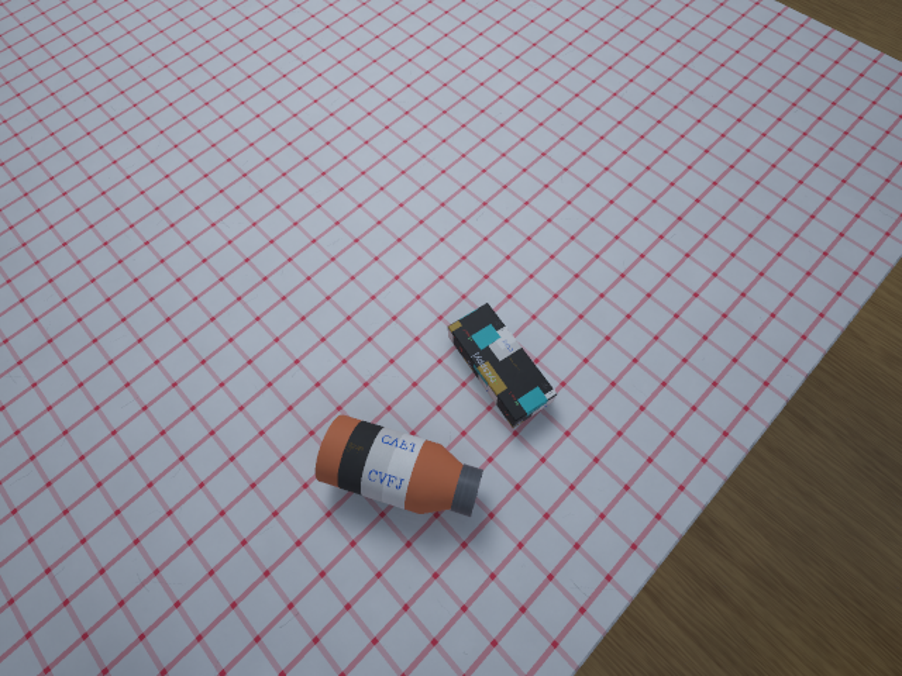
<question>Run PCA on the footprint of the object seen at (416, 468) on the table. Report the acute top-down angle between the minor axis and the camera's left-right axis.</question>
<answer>68 deg</answer>
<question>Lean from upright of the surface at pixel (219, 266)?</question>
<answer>90 deg</answer>
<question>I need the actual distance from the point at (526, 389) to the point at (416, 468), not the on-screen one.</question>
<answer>9 cm</answer>
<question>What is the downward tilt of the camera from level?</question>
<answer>67 deg</answer>
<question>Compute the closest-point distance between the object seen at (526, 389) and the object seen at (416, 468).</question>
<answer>4 cm</answer>
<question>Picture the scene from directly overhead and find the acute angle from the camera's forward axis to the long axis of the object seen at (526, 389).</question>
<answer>28 deg</answer>
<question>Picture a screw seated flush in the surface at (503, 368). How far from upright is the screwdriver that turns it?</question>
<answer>0 deg</answer>
